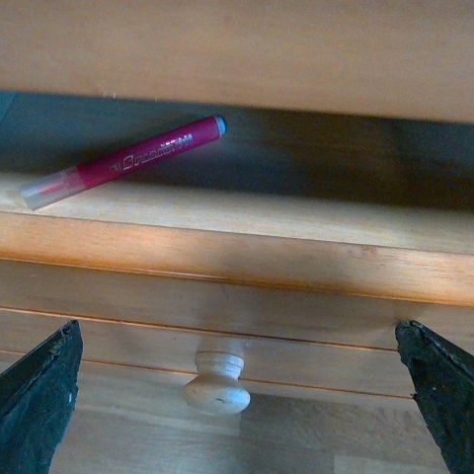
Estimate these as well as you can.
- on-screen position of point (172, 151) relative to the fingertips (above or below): above
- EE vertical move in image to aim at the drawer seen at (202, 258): up
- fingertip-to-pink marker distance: 0.159 m
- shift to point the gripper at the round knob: left 0.003 m, then down 0.033 m
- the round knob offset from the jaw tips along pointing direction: 0.012 m
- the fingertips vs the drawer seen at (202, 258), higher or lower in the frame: lower
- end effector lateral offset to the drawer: left 0.008 m
